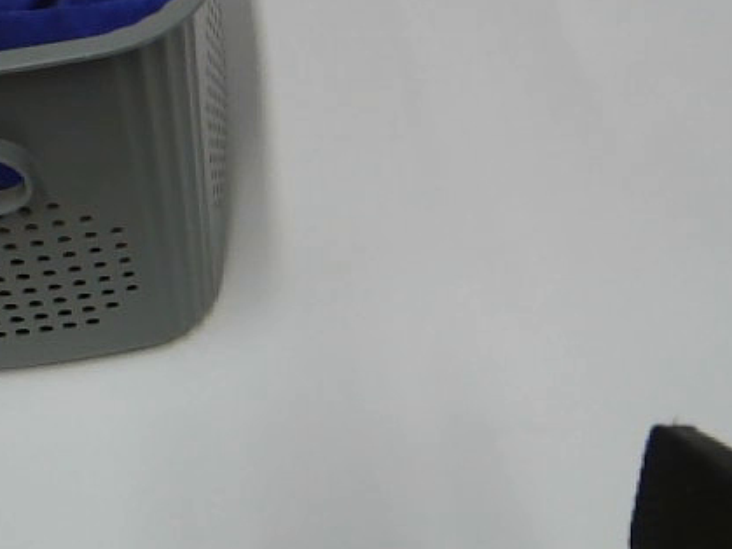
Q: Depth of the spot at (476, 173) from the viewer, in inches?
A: 19.9
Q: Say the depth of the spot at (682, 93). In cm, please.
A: 55.8
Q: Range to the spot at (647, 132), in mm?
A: 535
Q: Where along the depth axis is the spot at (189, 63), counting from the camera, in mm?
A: 306
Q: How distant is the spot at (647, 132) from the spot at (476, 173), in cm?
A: 11.1
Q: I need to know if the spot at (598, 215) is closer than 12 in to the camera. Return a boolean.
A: False
